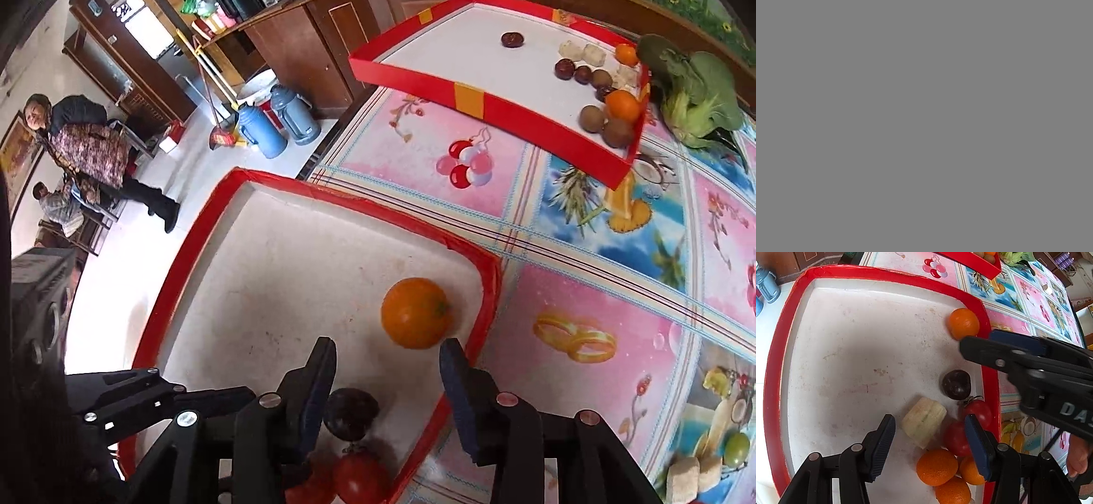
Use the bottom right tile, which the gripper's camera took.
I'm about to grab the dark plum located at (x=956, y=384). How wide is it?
roughly 28 mm

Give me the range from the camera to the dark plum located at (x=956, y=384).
roughly 134 mm

